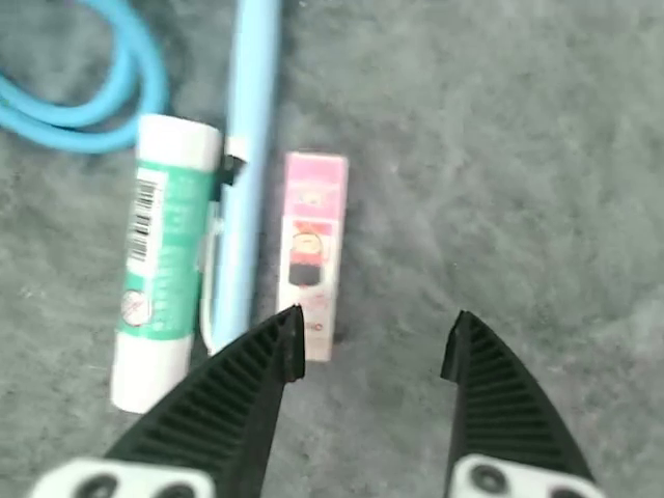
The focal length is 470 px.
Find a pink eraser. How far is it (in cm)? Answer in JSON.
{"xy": [316, 178], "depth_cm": 13.3}
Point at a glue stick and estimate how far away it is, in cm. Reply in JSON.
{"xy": [178, 150], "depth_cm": 12.6}
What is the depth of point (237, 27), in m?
0.134
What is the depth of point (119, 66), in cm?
12.8
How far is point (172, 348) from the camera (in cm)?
13.2
